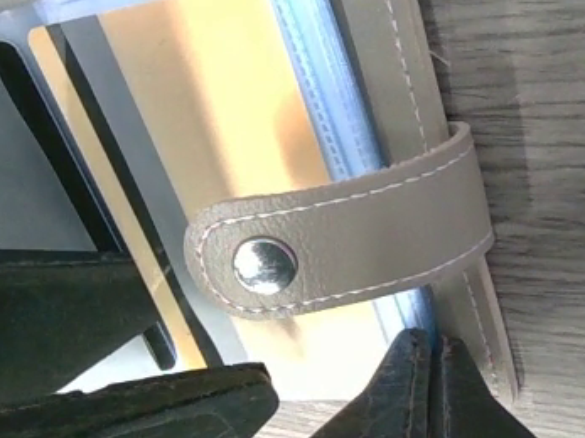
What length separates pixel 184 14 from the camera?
13.2 centimetres

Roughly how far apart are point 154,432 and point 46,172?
63mm

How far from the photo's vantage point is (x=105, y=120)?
152 mm

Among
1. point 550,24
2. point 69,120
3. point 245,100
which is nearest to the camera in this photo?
point 550,24

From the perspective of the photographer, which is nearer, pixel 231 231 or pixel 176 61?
pixel 231 231

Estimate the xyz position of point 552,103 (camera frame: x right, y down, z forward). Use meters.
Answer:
(0.042, -0.019, 0.114)

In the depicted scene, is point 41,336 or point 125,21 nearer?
point 125,21

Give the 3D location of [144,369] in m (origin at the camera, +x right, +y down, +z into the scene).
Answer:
(-0.035, 0.038, 0.189)

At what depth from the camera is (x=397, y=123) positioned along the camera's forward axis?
0.402 ft

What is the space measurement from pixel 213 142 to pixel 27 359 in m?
0.07

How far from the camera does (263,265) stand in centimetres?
11.6

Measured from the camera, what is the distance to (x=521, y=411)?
0.481ft

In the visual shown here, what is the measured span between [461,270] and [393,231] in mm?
15

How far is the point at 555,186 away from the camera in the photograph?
120 mm

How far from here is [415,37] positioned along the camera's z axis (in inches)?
4.60

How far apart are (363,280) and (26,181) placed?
87mm

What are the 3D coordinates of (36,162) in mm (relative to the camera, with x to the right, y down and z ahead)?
(-51, -11, 166)

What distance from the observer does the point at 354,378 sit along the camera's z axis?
15.6 cm

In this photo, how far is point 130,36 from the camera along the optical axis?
0.14 metres

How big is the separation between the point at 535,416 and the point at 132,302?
9.3 cm

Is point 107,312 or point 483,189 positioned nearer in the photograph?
point 483,189

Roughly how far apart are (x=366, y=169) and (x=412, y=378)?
37mm

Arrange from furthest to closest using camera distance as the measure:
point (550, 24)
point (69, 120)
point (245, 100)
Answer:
1. point (69, 120)
2. point (245, 100)
3. point (550, 24)
